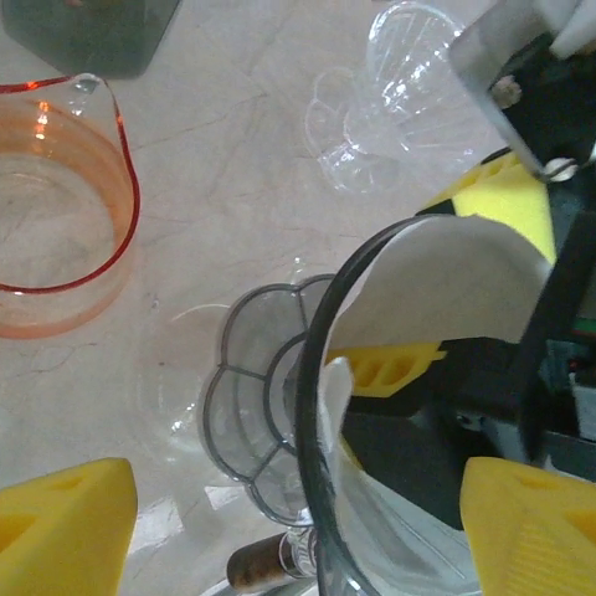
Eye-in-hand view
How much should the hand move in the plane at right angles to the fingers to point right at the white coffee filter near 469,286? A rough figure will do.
5 cm to the right and 1 cm up, then it's aligned.
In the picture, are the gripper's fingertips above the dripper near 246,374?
No.
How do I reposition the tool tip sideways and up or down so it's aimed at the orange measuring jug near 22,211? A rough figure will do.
The move is 14 cm to the left and 0 cm up.
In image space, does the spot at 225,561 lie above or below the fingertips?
In the shot, the spot at 225,561 is below the fingertips.
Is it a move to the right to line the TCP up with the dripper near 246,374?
No.
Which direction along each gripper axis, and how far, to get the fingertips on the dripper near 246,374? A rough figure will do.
In the gripper frame, the offset from the fingertips to the dripper near 246,374 is 2 cm to the left, 3 cm down and 8 cm forward.
